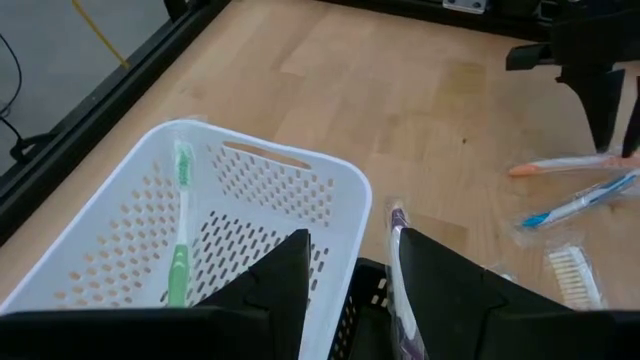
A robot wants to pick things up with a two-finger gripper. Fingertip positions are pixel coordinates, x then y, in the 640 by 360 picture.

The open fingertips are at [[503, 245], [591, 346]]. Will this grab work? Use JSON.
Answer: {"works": true}

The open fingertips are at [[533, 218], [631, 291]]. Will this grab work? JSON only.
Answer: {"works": false, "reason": "misses"}

